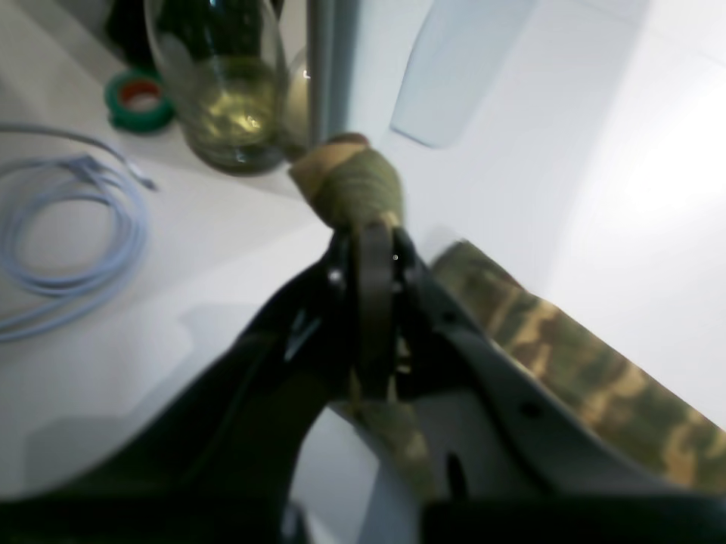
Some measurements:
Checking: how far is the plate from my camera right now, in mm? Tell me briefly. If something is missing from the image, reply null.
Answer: null
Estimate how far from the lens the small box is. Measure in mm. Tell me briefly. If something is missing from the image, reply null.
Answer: null
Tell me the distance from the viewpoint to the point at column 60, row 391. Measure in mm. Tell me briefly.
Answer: Looks like 259 millimeters.
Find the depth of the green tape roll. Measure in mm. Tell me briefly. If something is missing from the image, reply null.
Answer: Maybe 338 millimeters.
